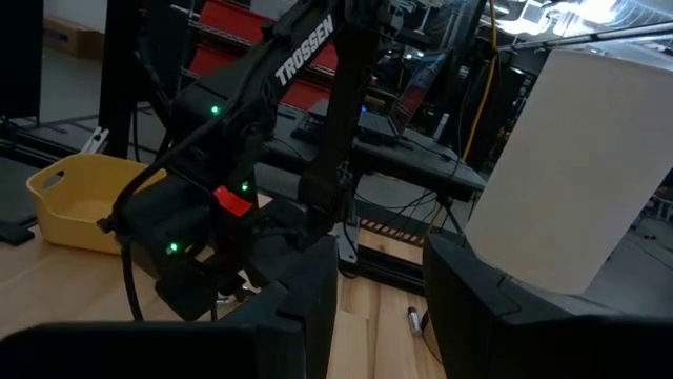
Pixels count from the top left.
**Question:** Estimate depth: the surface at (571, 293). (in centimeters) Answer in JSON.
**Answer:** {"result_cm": 39.2}

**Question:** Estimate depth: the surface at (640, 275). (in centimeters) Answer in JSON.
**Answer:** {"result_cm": 354.2}

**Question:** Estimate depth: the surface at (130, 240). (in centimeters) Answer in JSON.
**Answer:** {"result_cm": 26.9}

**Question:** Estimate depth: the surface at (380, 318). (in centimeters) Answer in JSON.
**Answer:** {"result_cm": 51.1}

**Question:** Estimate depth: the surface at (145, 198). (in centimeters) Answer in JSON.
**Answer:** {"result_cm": 26.7}

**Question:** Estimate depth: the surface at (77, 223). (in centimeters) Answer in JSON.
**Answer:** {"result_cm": 40.9}

